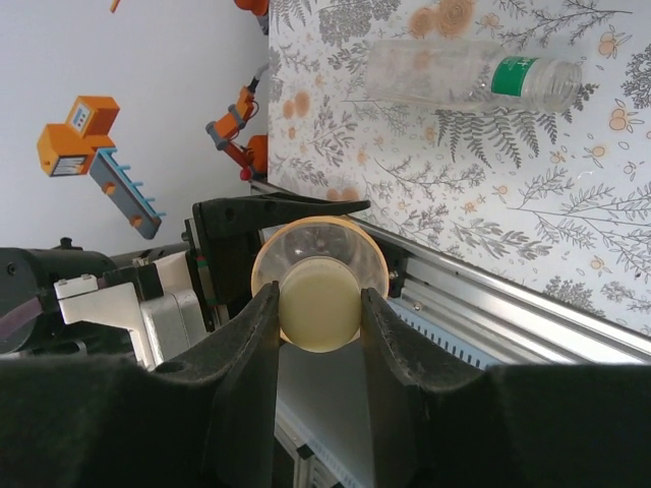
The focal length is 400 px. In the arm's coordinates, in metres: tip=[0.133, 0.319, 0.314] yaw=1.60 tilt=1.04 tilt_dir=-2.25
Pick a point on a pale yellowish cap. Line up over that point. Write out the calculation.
Pale yellowish cap: pixel (317, 301)
Going straight down, the gripper lands at: (322, 293)
Gap right in the picture ≈ 0.002 m
Gap up in the picture ≈ -0.001 m
Picture right, in the arm's axes = (cos(yaw), sin(yaw)) = (cos(1.60), sin(1.60)) = (-0.029, 1.000)
Picture up, in the arm's axes = (-sin(yaw), cos(yaw)) = (-1.000, -0.029)
Move = gap right * picture right + gap up * picture up = 0.002 * (-0.029, 1.000) + (-0.001) * (-1.000, -0.029) = (0.001, 0.002) m
New position = tip + move = (0.133, 0.319) + (0.001, 0.002) = (0.134, 0.321) m
Distance to move = sqrt(0.001^2 + 0.002^2) = 0.002 m
Lined up before moving (within 0.02 m)? 0.002 < 0.02, so yes
